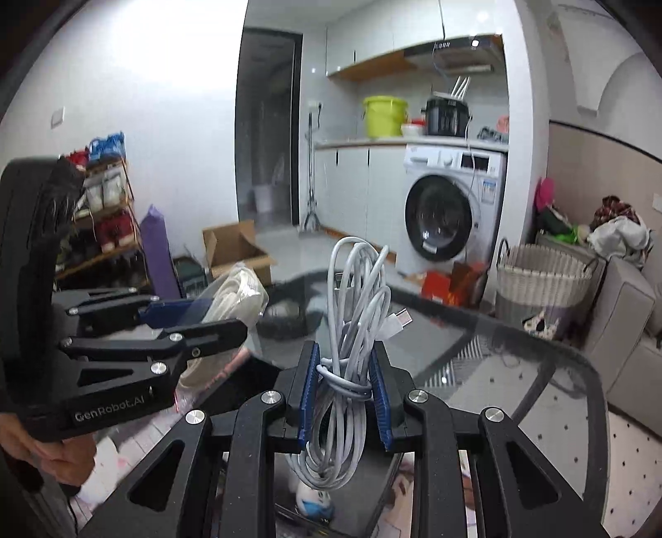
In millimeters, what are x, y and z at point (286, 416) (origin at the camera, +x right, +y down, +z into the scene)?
(-18, 42, 73)

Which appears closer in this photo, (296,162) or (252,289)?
(252,289)

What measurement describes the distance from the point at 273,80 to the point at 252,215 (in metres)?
1.40

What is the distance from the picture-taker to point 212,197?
132.8cm

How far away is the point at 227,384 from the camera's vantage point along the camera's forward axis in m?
0.22

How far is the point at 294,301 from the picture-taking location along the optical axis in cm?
57.1

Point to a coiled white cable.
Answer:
(352, 331)

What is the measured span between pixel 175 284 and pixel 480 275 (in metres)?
1.56

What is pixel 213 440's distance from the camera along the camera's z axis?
6.2cm

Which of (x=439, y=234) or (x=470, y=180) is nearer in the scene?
(x=470, y=180)

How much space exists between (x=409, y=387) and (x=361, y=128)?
110.95 inches

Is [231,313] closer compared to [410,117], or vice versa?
[231,313]

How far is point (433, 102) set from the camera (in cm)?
115.8

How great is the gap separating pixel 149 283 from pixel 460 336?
1.37 m

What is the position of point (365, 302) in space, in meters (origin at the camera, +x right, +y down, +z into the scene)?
(0.010, 0.007, 0.107)

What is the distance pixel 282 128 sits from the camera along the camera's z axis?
2063 mm

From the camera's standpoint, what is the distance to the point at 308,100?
77.57 inches

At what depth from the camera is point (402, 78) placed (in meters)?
1.71
